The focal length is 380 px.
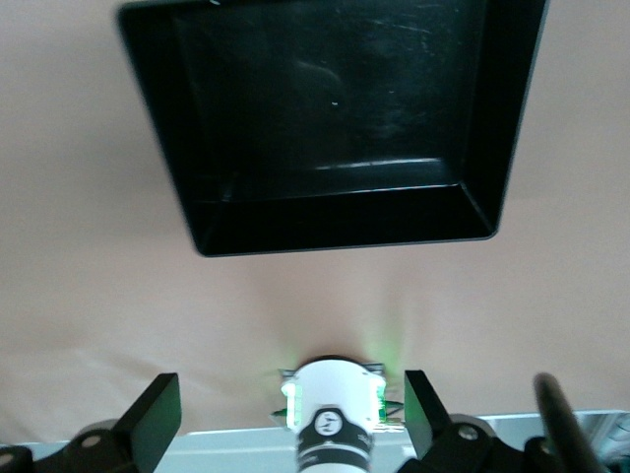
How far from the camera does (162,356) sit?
68.7 cm

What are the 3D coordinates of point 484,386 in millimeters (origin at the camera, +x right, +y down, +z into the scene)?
(315, 280, 712)

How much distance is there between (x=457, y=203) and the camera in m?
0.440

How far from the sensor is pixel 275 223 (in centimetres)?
45.0

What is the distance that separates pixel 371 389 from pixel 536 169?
44.1 centimetres

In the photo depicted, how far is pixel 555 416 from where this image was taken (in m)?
0.114

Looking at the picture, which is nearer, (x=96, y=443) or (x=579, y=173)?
(x=96, y=443)

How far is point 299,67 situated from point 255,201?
17.5 cm

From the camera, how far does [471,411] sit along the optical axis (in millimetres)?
764

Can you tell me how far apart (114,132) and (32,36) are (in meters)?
0.112

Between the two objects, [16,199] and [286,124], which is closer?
[286,124]

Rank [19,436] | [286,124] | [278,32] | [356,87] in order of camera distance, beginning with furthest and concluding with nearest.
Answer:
1. [19,436]
2. [286,124]
3. [356,87]
4. [278,32]

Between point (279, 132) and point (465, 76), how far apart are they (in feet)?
0.680

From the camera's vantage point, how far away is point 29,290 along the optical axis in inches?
23.61

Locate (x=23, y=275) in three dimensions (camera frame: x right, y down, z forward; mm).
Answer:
(-454, 58, 581)

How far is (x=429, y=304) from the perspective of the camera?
587 millimetres

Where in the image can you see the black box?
(335, 222)

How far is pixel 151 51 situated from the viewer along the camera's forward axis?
0.333 m
